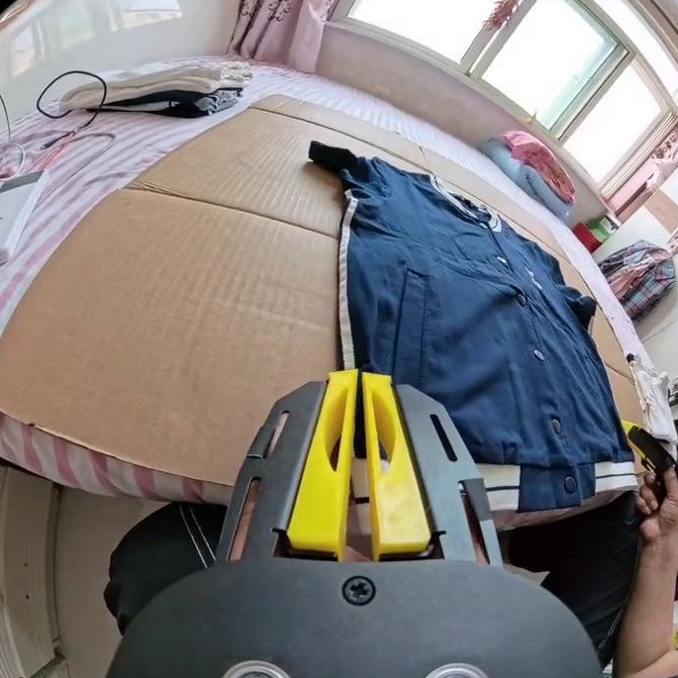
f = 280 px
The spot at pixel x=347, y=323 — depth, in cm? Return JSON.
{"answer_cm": 31.6}
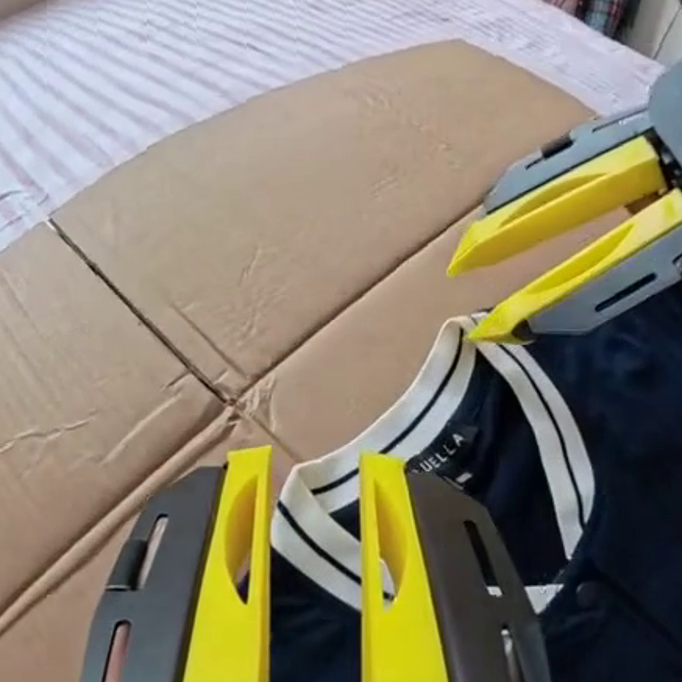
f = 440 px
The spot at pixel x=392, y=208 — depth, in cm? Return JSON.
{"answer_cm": 48.1}
